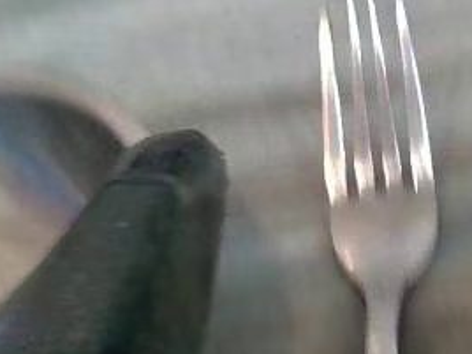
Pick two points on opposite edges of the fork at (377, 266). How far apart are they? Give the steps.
True size ~ 1.7 cm
Edge pixels: (343, 270), (429, 261)
Apparent size = sqrt((429 - 343)**2 + (270 - 261)**2) = 86 px
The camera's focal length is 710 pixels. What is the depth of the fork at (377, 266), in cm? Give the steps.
Distance = focal length * true size / apparent size = 710 * 1.7 / 86 = 14.0 cm
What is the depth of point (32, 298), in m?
0.064
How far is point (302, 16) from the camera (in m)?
0.222
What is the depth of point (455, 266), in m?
0.137
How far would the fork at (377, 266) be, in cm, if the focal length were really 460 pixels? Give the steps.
Distance = focal length * true size / apparent size = 460 * 1.7 / 86 = 9.1 cm
